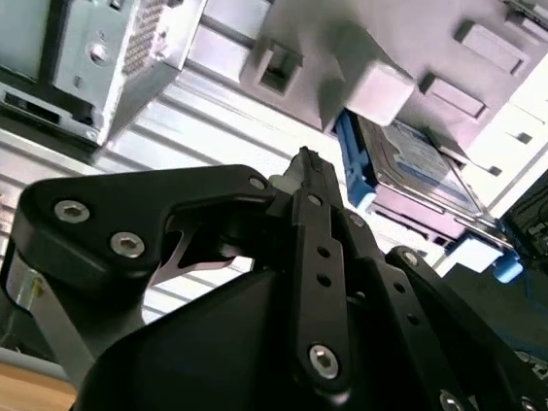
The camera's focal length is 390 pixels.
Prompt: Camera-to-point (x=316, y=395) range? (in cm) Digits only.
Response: 6.1

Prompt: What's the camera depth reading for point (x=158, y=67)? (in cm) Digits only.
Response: 30.5

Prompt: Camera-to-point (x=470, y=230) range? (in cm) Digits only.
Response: 22.7

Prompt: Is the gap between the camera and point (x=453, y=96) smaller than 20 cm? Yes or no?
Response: No

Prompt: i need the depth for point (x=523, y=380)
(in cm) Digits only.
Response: 8.6

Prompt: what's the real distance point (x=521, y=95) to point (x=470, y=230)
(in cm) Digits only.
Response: 18.3

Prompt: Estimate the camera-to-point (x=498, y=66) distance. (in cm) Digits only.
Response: 30.7

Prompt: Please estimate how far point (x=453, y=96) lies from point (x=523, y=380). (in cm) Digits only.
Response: 28.4

